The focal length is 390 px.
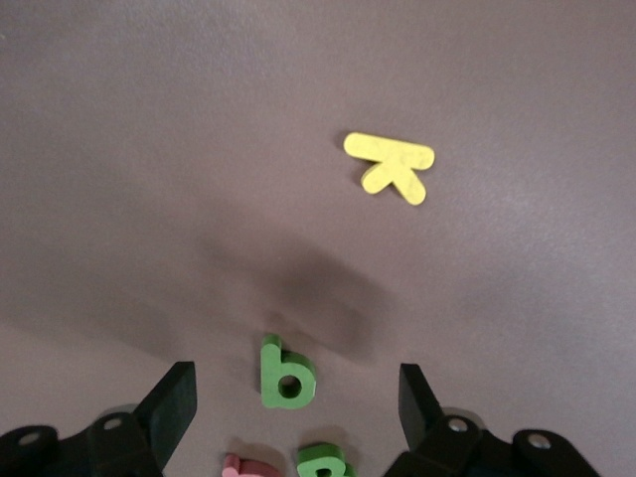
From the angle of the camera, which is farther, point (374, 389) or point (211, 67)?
point (374, 389)

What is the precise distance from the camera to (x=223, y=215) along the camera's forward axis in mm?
155

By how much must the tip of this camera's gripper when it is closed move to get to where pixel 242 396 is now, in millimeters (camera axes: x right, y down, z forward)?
(-26, 9, 14)

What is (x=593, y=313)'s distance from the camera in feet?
0.551

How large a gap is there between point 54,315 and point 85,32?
11.5 cm

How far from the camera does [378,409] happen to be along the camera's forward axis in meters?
0.181

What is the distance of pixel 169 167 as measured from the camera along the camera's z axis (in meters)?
0.149

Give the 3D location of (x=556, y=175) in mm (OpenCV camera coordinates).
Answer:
(94, -27, 152)

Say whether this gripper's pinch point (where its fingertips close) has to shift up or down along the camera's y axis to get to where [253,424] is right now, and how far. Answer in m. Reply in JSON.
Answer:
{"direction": "down", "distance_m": 0.024}

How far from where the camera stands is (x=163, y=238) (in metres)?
0.157

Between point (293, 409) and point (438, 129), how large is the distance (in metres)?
0.139

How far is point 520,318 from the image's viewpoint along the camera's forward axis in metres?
0.168

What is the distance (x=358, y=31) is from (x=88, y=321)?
6.36 inches

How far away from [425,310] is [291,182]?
0.260ft

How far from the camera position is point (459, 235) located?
0.518 ft

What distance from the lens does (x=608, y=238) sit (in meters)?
0.159

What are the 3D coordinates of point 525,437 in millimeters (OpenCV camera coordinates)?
(54, 51, 100)

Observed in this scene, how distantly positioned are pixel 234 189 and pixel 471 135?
3.71 inches

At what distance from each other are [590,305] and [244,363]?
15.5 cm

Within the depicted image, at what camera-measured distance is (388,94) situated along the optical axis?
143 mm

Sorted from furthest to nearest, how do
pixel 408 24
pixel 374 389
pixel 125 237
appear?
1. pixel 374 389
2. pixel 125 237
3. pixel 408 24

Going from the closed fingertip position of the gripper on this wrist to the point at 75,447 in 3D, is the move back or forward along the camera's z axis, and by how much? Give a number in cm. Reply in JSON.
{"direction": "back", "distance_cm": 6.0}

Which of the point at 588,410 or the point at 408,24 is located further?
the point at 588,410

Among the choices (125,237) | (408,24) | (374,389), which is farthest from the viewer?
(374,389)

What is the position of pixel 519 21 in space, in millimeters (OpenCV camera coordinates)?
(71, -79, 137)

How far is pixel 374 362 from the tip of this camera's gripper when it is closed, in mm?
36

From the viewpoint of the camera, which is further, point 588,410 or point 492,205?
point 588,410
